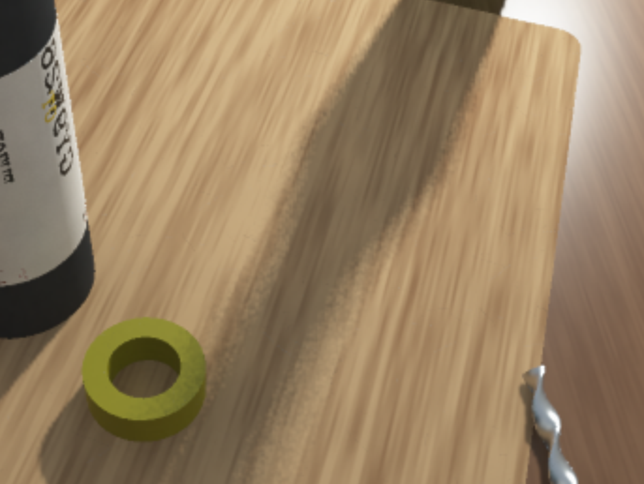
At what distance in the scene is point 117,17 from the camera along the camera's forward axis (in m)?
0.610

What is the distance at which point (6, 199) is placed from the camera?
1.265 feet

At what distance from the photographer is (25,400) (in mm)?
431

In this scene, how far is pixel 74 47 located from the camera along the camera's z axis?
0.588 metres

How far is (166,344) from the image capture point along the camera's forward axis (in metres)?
0.437

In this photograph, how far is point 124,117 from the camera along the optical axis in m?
0.554

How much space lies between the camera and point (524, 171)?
553mm
